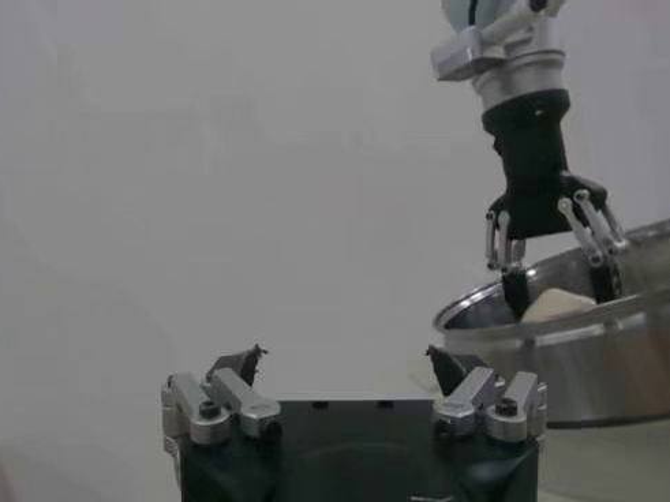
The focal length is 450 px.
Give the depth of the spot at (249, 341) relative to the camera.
26 in.
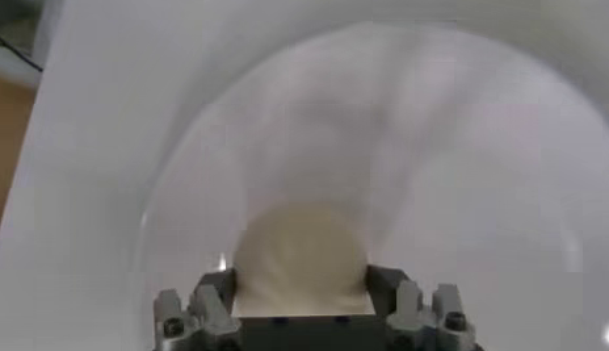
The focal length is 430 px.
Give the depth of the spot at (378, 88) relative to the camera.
10 in.
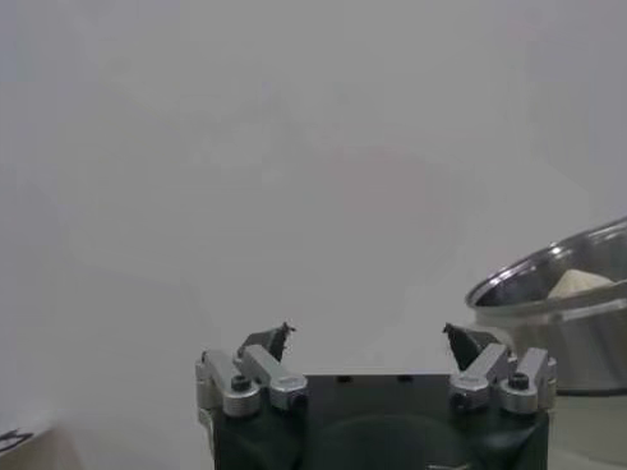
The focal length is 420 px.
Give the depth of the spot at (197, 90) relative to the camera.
27 in.
